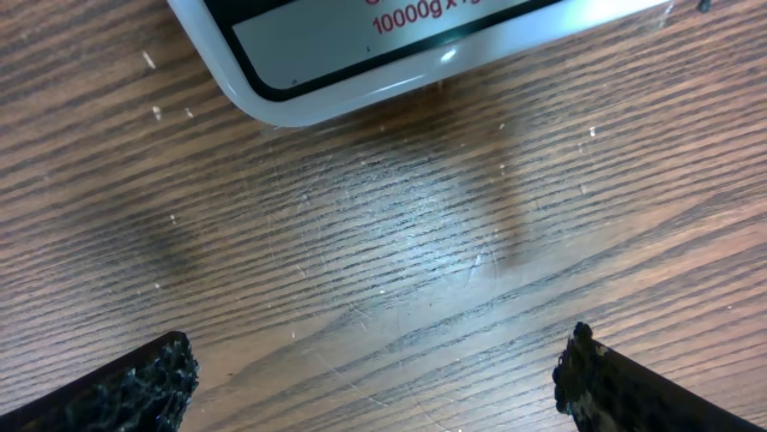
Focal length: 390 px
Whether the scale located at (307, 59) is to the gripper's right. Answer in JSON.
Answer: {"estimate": false}
